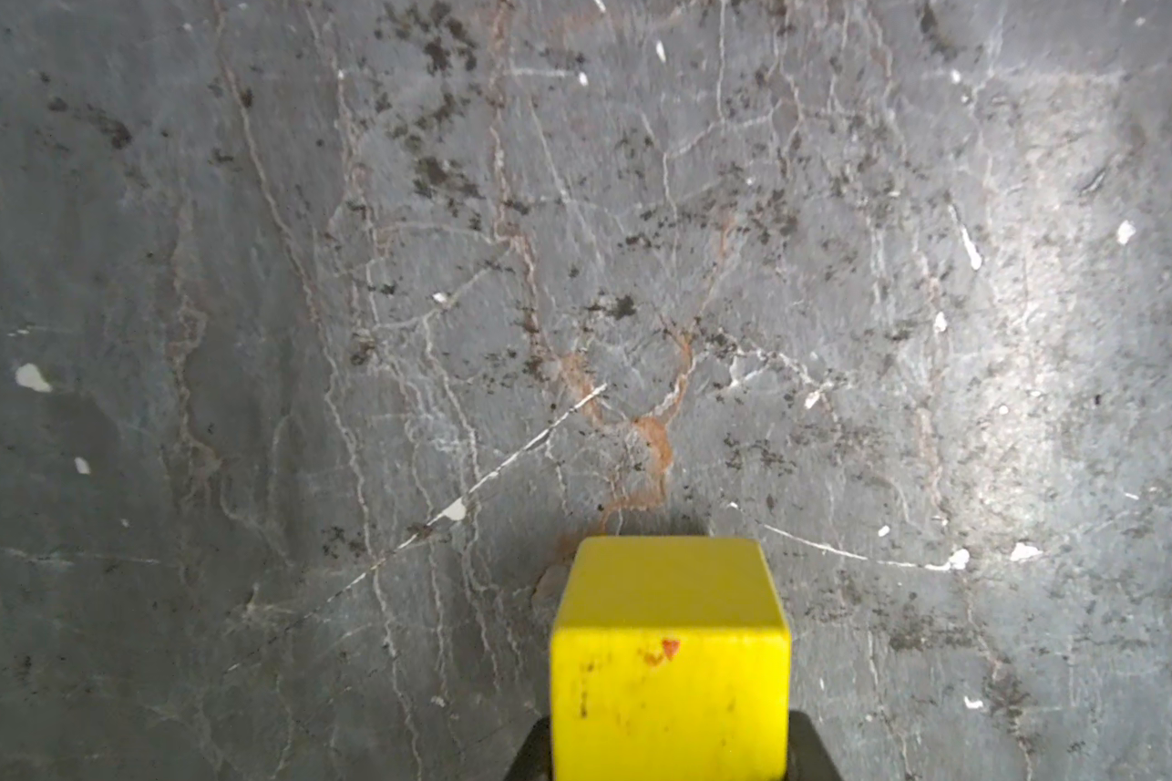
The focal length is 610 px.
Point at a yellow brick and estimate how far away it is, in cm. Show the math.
Location: (670, 635)
Edge pixels: (553, 760), (785, 760)
Apparent span = 785 - 553 = 232 px
Actual span ≈ 2.8 cm
Depth = focal length * actual span / apparent span = 610 * 2.8 / 232 = 7.4 cm
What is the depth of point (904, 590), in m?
0.114
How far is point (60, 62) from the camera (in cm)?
9.8
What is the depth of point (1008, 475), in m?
0.110
